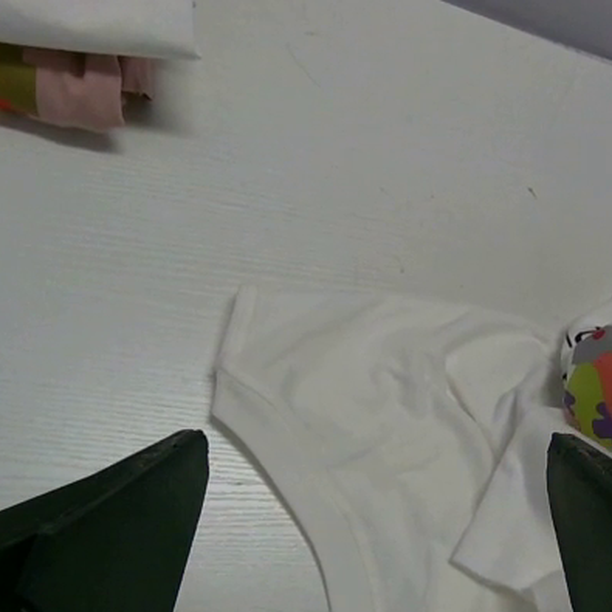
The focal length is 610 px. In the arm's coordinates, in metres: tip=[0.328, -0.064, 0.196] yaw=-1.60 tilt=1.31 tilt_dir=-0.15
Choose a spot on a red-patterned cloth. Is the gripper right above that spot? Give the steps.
Red-patterned cloth: pixel (5, 75)
Going straight down, the gripper lands at: (239, 541)
Gap right in the picture ≈ -0.146 m
Gap up in the picture ≈ 0.212 m
Picture right, in the arm's axes = (cos(yaw), sin(yaw)) = (cos(-1.60), sin(-1.60)) = (-0.029, -1.000)
Picture up, in the arm's axes = (-sin(yaw), cos(yaw)) = (1.000, -0.029)
Move = gap right × picture right + gap up × picture up = -0.146 × (-0.029, -1.000) + 0.212 × (1.000, -0.029) = (0.216, 0.140) m
New position = tip + move = (0.328, -0.064) + (0.216, 0.140) = (0.544, 0.076) m
Length of the move = √(0.216² + 0.140²) = 0.257 m
Lined up (within 0.02 m)? 0.257 ≥ 0.02, so no
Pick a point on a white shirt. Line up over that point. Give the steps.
White shirt: pixel (394, 450)
Going straight down, the gripper lands at: (239, 541)
Gap right in the picture ≈ 0.077 m
Gap up in the picture ≈ 0.053 m
Picture right, in the arm's axes = (cos(yaw), sin(yaw)) = (cos(-1.60), sin(-1.60)) = (-0.029, -1.000)
Picture up, in the arm's axes = (-sin(yaw), cos(yaw)) = (1.000, -0.029)
Move = gap right × picture right + gap up × picture up = 0.077 × (-0.029, -1.000) + 0.053 × (1.000, -0.029) = (0.051, -0.079) m
New position = tip + move = (0.328, -0.064) + (0.051, -0.079) = (0.379, -0.143) m
Length of the move = √(0.051² + (-0.079)²) = 0.094 m
Lined up before the move (within 0.02 m)? 0.094 ≥ 0.02, so no
